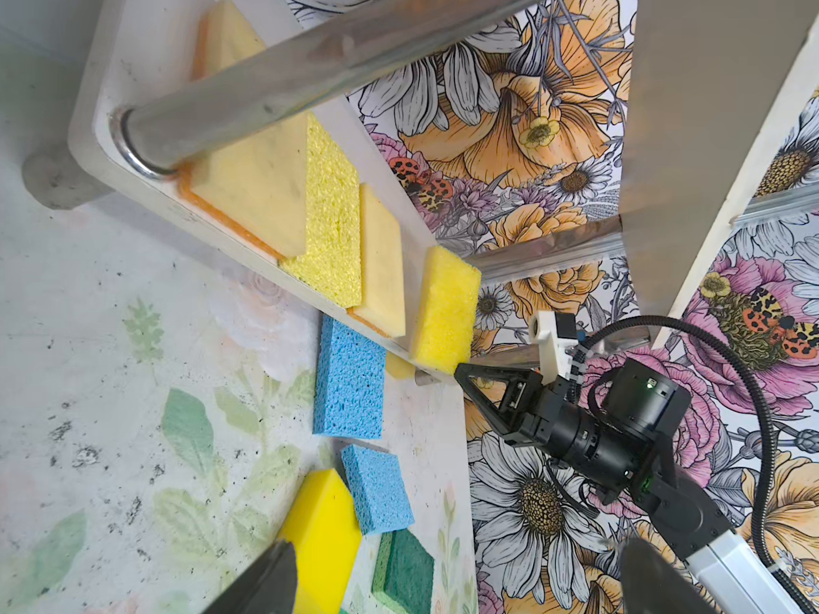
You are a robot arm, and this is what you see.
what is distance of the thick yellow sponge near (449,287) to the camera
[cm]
44.3 centimeters.
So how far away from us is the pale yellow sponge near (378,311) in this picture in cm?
33.8 centimeters.
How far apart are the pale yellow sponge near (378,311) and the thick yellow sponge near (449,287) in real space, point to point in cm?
12.4 centimeters.
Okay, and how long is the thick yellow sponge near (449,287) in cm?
12.3 centimeters.
